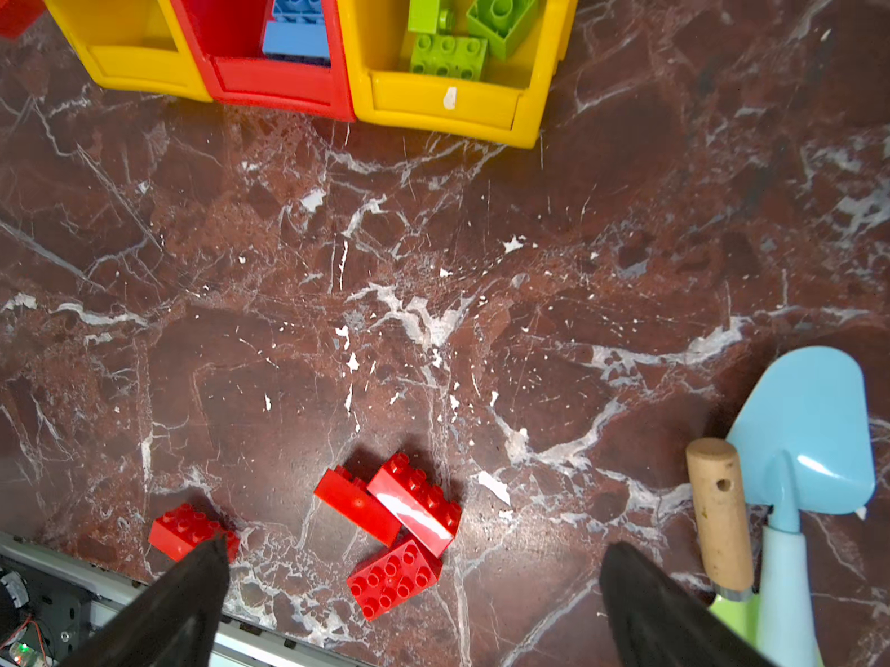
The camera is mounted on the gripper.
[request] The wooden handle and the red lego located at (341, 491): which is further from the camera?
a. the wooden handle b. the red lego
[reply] b
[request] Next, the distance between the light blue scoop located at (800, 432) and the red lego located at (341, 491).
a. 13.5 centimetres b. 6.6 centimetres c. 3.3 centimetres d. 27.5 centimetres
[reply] d
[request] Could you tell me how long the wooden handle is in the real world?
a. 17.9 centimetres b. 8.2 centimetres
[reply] b
